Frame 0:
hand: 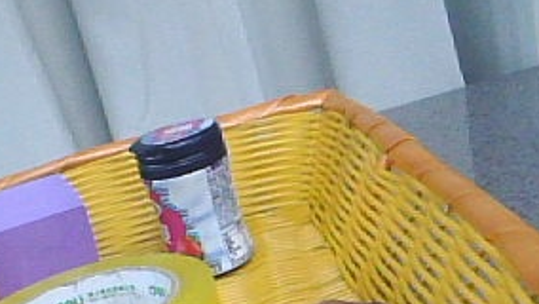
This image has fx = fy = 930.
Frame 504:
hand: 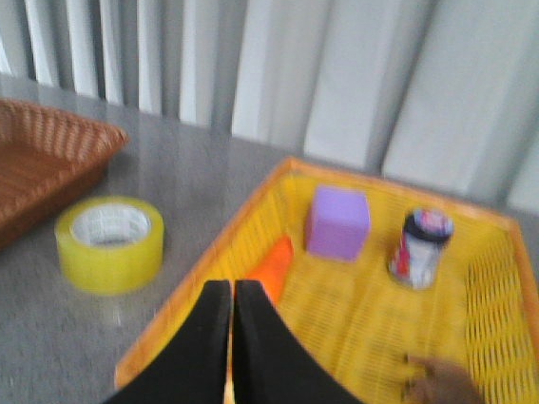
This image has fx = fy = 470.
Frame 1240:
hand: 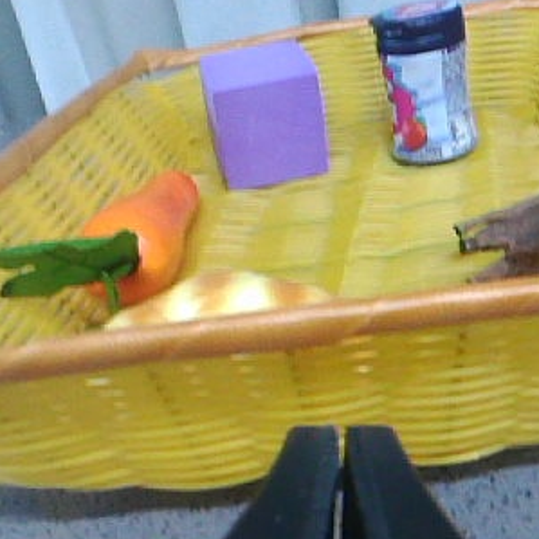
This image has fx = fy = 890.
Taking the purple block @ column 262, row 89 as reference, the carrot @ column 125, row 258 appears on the left side in the photo.
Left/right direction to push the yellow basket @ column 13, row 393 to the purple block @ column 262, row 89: right.
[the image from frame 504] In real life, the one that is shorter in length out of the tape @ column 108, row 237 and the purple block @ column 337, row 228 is the purple block.
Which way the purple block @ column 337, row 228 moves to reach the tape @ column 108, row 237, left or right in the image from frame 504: left.
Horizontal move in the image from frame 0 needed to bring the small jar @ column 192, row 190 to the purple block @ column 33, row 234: left.
